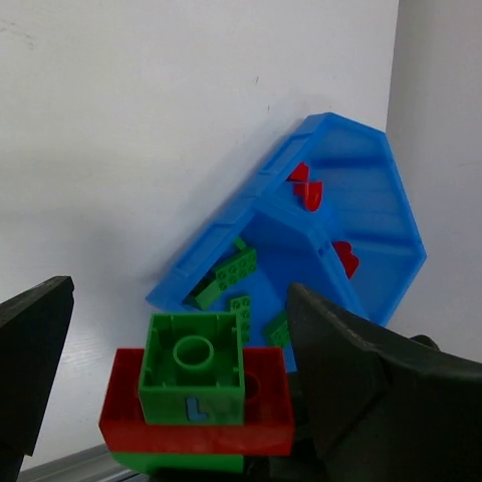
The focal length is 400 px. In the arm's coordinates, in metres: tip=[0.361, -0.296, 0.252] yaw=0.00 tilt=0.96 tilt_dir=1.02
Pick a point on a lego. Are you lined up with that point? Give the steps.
Lego: pixel (265, 434)
Going straight down, the gripper lands at: (21, 239)
Gap right in the image ≈ 0.007 m
Gap up in the image ≈ -0.042 m
Image right, in the arm's axes = (cos(yaw), sin(yaw)) = (cos(0.00), sin(0.00)) = (1.000, 0.000)
Image up, in the arm's axes = (-sin(yaw), cos(yaw)) = (0.000, 1.000)
Move = gap right · image right + gap up · image up = 0.007 · (1.000, 0.000) + (-0.042) · (0.000, 1.000) = (0.007, -0.042) m
New position = tip + move = (0.361, -0.296) + (0.007, -0.042) = (0.368, -0.338) m
Length of the move = √(0.007² + (-0.042)²) = 0.043 m
Lined up (within 0.02 m)? 0.043 ≥ 0.02, so no
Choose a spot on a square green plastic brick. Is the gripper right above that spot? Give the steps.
Square green plastic brick: pixel (191, 379)
Going straight down, the gripper lands at: (21, 239)
Gap right in the image ≈ -0.014 m (as if seen from straight overhead; perspective puts the point's pixel right of the landing spot)
Gap up in the image ≈ -0.022 m
Image right, in the arm's axes = (cos(yaw), sin(yaw)) = (cos(0.00), sin(0.00)) = (1.000, 0.000)
Image up, in the arm's axes = (-sin(yaw), cos(yaw)) = (0.000, 1.000)
Move = gap right · image right + gap up · image up = -0.014 · (1.000, 0.000) + (-0.022) · (0.000, 1.000) = (-0.014, -0.022) m
New position = tip + move = (0.361, -0.296) + (-0.014, -0.022) = (0.347, -0.318) m
Length of the move = √((-0.014)² + (-0.022)²) = 0.026 m
Lined up (within 0.02 m)? 0.026 ≥ 0.02, so no
